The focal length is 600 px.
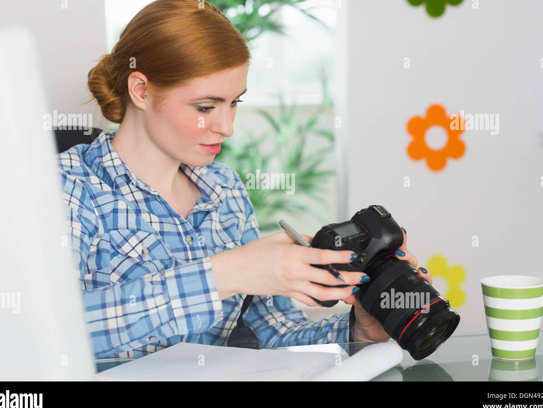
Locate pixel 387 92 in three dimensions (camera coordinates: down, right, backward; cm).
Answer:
(-39, 40, -210)

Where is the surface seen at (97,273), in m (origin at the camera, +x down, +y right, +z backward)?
(0.12, -0.31, -1.07)

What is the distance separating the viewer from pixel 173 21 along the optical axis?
1.07m

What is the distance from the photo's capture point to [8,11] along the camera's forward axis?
1.51 metres

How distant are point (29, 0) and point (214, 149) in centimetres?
73

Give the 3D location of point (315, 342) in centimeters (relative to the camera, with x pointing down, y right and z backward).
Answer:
(25, 8, -110)

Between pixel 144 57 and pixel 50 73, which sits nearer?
pixel 144 57

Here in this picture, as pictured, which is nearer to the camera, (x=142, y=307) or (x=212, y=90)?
(x=142, y=307)

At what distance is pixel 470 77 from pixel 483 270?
69 centimetres

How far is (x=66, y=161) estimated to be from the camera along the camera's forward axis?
1.12 meters

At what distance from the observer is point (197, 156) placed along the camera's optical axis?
1163mm

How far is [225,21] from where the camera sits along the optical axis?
1138 millimetres

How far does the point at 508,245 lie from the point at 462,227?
0.63 feet

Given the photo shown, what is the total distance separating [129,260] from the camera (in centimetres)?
108

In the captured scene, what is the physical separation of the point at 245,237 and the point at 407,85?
106 centimetres

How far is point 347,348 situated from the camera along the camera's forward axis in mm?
849

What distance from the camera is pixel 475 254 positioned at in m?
2.19

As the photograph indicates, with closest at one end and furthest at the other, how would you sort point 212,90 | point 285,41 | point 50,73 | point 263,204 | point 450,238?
point 212,90
point 50,73
point 450,238
point 263,204
point 285,41

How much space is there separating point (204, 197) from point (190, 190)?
0.14ft

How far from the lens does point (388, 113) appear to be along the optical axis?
2.11 m

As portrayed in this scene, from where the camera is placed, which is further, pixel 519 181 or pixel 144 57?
pixel 519 181

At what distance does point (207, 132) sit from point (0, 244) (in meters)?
0.67

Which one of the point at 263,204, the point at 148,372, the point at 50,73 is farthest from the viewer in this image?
the point at 263,204
